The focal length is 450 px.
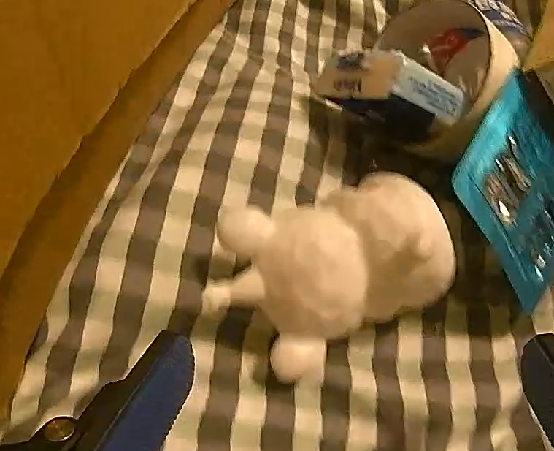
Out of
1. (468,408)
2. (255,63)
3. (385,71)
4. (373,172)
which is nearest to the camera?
(468,408)

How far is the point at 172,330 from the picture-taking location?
14.5 centimetres

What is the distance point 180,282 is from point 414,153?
0.384 feet

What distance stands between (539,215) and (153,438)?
157 millimetres

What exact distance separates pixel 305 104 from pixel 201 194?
73 millimetres

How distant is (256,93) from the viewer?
0.20 m

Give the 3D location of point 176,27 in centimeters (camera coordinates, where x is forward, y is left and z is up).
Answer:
(19.1, 4.9, 9.0)

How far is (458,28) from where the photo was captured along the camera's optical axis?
0.19 metres

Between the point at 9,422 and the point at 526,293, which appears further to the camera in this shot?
the point at 526,293

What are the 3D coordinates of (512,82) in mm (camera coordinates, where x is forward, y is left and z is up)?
(160, -95, 59)

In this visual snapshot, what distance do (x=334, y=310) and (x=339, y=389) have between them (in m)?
0.03

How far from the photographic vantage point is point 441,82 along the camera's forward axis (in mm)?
166

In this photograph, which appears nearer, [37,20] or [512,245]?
[37,20]

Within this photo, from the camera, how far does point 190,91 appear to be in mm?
209

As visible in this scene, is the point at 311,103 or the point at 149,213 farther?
the point at 311,103

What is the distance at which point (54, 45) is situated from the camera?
0.340 feet

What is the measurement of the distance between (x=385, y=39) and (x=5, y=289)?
0.686ft

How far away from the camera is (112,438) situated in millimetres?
74

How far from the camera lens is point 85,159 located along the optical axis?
0.15m

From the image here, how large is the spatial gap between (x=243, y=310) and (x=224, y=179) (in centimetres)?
4.9

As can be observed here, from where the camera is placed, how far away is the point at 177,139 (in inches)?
7.11

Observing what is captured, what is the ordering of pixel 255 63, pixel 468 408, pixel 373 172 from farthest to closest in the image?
pixel 255 63
pixel 373 172
pixel 468 408

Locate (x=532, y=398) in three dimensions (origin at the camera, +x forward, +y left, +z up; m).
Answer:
(0.092, -0.061, -0.044)
